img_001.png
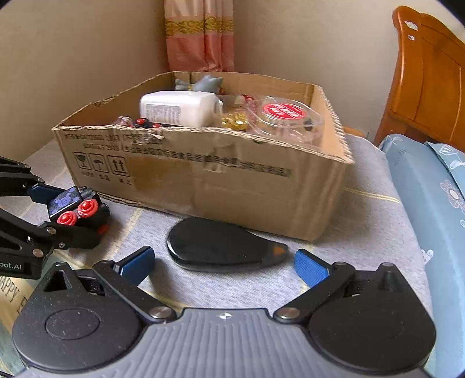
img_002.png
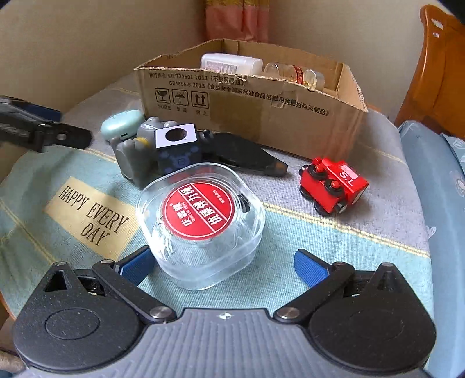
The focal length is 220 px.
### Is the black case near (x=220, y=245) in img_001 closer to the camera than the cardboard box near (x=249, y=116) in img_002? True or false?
True

